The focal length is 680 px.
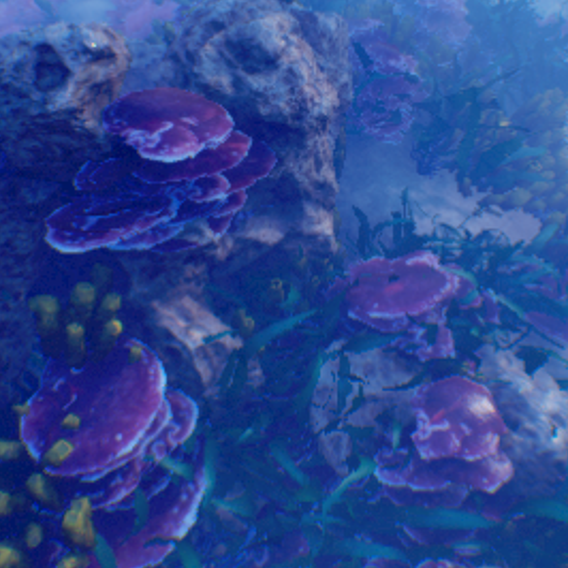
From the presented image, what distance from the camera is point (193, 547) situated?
4971 mm

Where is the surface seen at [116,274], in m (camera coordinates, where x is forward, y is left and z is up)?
(5.59, 1.30, 0.13)

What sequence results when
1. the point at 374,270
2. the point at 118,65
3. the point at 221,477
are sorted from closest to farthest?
the point at 118,65 → the point at 221,477 → the point at 374,270

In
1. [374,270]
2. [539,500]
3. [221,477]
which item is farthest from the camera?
[374,270]

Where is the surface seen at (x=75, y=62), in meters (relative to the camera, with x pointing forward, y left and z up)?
(4.51, 1.41, 1.51)

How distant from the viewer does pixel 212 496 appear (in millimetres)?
5725

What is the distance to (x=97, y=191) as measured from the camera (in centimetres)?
507

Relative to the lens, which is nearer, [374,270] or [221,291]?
[221,291]

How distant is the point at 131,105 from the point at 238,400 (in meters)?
2.45

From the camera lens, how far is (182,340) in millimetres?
5551

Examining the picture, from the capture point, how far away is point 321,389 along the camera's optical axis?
604 centimetres

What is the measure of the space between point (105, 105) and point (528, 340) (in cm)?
486

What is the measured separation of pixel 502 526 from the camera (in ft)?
19.1

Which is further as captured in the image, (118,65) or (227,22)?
(227,22)

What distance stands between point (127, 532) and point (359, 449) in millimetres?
1880

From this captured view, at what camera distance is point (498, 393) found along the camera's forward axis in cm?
620

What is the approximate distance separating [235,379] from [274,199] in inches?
66.5

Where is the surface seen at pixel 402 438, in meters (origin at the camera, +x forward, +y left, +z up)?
(5.89, -0.98, -1.17)

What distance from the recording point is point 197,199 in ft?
16.4

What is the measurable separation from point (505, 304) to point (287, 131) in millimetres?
2870

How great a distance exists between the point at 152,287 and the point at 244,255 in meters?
0.99

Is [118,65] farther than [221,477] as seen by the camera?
No

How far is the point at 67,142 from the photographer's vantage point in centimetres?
470
